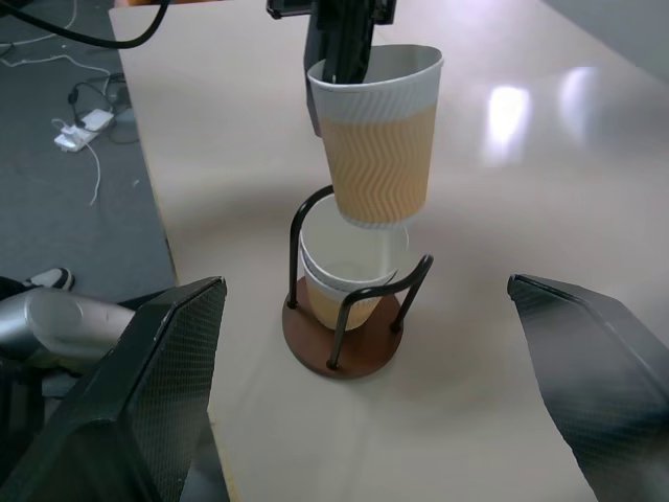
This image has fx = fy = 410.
Report the depth value at pixel (x=346, y=363). Round it. Reply in plain English.
The camera depth at pixel (x=346, y=363) is 13 in.
Identify whichever of pixel (x=499, y=23) and pixel (x=24, y=380) lies farther from the camera. Reply in plain English.
Of pixel (x=499, y=23) and pixel (x=24, y=380), the more distant from the viewpoint is pixel (x=499, y=23).
Along the viewing direction, how far away is pixel (x=97, y=325)? Round it. Reply in plain English.
As far as I can tell, pixel (x=97, y=325) is 18 in from the camera.
